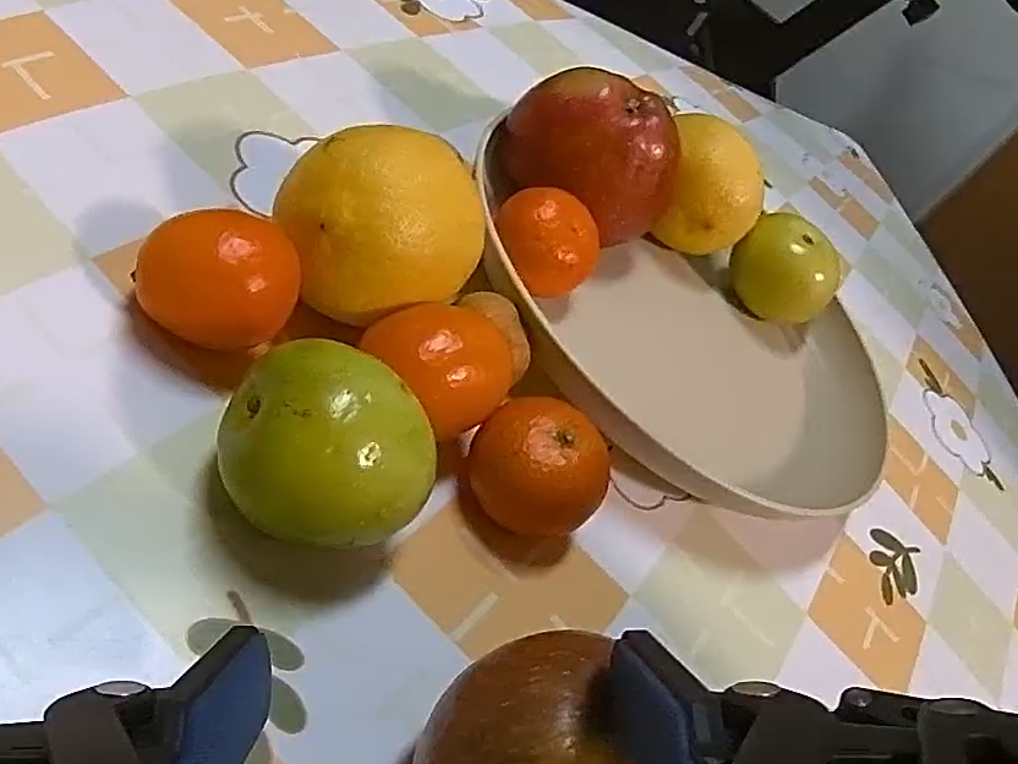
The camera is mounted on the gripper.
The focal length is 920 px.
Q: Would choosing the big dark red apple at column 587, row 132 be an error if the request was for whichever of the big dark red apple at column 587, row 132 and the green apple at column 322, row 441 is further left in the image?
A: yes
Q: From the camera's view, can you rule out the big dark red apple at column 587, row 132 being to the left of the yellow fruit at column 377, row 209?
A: yes
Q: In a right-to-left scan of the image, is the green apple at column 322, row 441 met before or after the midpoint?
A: after
